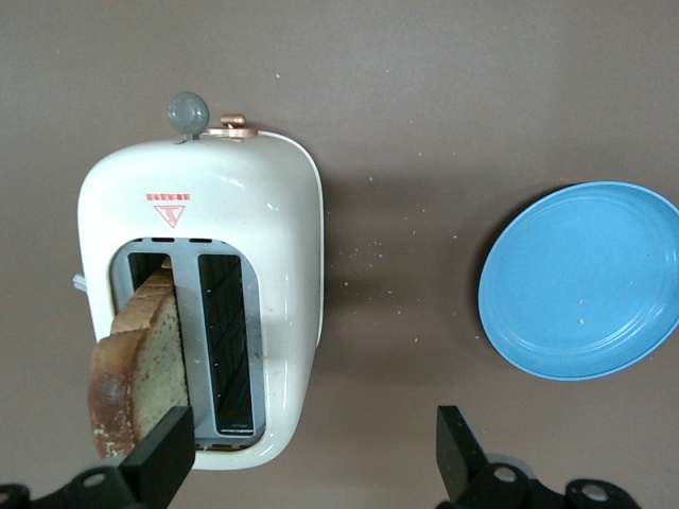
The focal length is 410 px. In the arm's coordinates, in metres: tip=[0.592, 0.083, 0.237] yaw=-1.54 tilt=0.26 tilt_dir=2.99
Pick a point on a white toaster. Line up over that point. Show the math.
White toaster: pixel (265, 245)
Going straight down, the gripper lands at: (343, 237)
Error right in the image ≈ -0.036 m
Error up in the image ≈ 0.044 m
Image right, in the arm's axes = (cos(yaw), sin(yaw)) = (cos(-1.54), sin(-1.54)) = (0.031, -1.000)
Image up, in the arm's axes = (-sin(yaw), cos(yaw)) = (1.000, 0.031)
Move = error right * image right + error up * image up = -0.036 * (0.031, -1.000) + 0.044 * (1.000, 0.031) = (0.043, 0.037) m
Target = tip + move = (0.592, 0.083) + (0.043, 0.037) = (0.635, 0.120) m
Length of the move = sqrt(0.043^2 + 0.037^2) = 0.057 m
Already lined up (within 0.02 m)? 0.057 >= 0.02, so no
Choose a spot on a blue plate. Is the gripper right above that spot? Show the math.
Blue plate: pixel (585, 281)
Going straight down, the gripper lands at: (343, 237)
Error right in the image ≈ 0.234 m
Error up in the image ≈ -0.046 m
Image right, in the arm's axes = (cos(yaw), sin(yaw)) = (cos(-1.54), sin(-1.54)) = (0.031, -1.000)
Image up, in the arm's axes = (-sin(yaw), cos(yaw)) = (1.000, 0.031)
Move = error right * image right + error up * image up = 0.234 * (0.031, -1.000) + (-0.046) * (1.000, 0.031) = (-0.039, -0.235) m
Target = tip + move = (0.592, 0.083) + (-0.039, -0.235) = (0.553, -0.152) m
Length of the move = sqrt((-0.039)^2 + (-0.235)^2) = 0.238 m
Lined up (within 0.02 m)? 0.238 >= 0.02, so no
